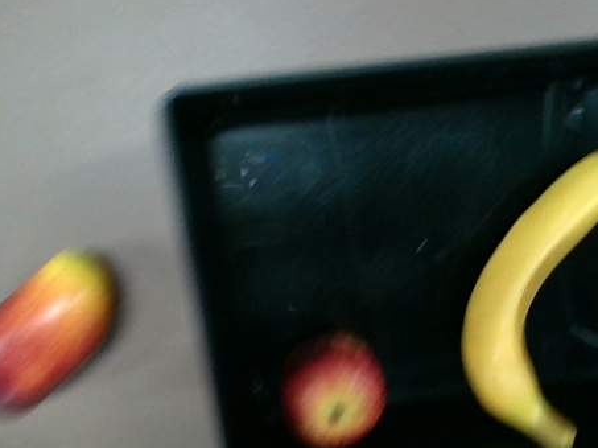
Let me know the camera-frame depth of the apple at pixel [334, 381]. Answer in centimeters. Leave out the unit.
32.1
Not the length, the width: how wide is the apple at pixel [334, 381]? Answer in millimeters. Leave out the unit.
69
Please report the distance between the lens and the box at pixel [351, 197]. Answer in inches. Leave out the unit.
13.7
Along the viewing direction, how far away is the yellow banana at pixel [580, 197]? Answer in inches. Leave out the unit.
12.6
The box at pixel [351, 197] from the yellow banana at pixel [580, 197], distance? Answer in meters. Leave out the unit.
0.144
